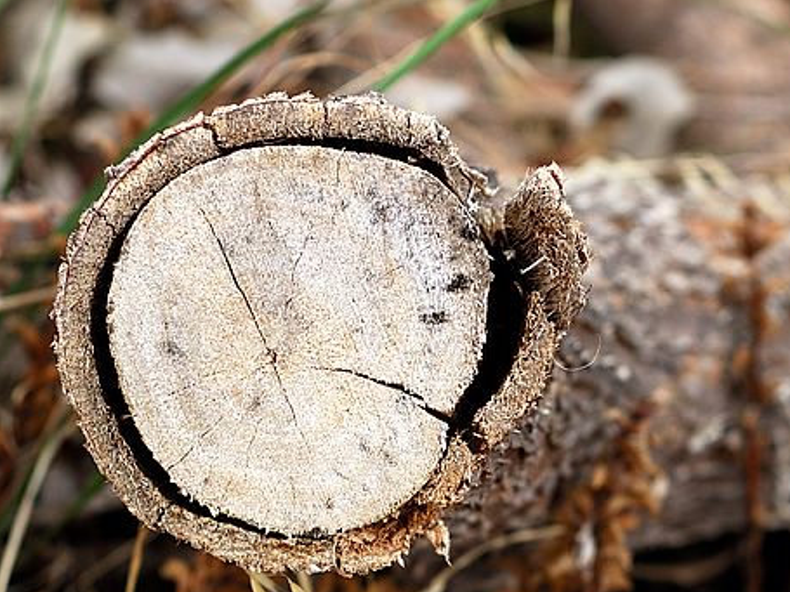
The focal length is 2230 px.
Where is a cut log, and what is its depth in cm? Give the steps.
Location: (309, 330)
Opposite edges: (75, 408), (580, 236)
Apparent size = sqrt((580 - 75)**2 + (408 - 236)**2) = 533 px
True size ~ 9.3 cm
Depth = focal length * true size / apparent size = 2230 * 9.3 / 533 = 38.9 cm
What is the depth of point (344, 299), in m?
0.388
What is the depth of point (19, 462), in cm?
50.6
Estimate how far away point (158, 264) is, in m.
0.387
